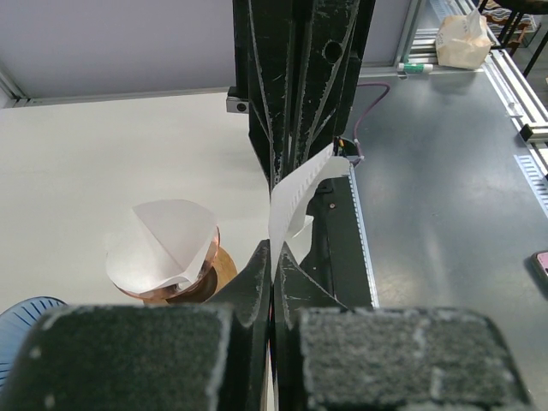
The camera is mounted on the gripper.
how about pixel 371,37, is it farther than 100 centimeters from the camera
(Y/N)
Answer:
N.
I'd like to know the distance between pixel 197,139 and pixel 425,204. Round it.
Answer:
50 centimeters.
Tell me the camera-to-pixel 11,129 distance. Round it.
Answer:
80 centimeters.
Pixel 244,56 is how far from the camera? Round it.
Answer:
19 centimeters.
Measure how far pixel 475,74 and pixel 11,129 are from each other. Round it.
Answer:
114 centimeters.
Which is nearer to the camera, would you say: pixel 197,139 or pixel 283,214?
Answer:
Pixel 283,214.
